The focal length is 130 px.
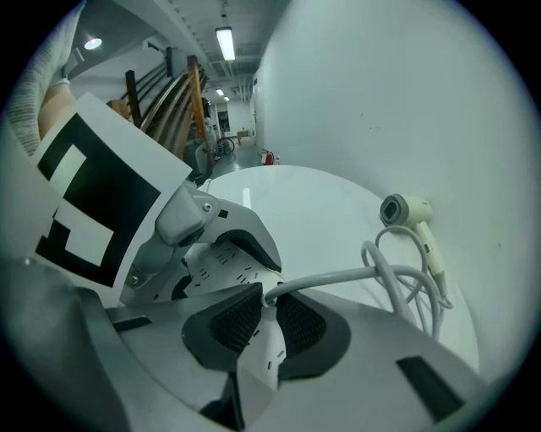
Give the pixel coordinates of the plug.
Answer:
[267, 297]

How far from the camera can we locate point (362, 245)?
193mm

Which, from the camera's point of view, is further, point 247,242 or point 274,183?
point 274,183

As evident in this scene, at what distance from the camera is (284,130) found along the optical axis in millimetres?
1058

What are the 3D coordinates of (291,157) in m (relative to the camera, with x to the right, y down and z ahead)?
(0.175, -0.527, 1.023)

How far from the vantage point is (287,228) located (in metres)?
0.233

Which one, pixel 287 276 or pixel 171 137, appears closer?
pixel 287 276

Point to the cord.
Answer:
[339, 274]

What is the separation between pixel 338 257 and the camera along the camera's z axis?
0.182 meters

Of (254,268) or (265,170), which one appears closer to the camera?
(254,268)

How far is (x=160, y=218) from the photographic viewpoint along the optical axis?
45 millimetres

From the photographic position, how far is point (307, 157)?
0.766 metres

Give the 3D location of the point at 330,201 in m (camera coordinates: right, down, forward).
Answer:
(0.147, -0.042, 0.292)

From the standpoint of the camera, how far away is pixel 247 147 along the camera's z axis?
348.5cm

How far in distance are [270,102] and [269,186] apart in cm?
175.1

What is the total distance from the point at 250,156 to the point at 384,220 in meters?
3.057

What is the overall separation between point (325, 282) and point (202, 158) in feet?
7.828

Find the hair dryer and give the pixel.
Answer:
[404, 208]

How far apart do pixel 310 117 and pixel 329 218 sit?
71.1 centimetres

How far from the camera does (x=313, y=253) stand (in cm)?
19.1
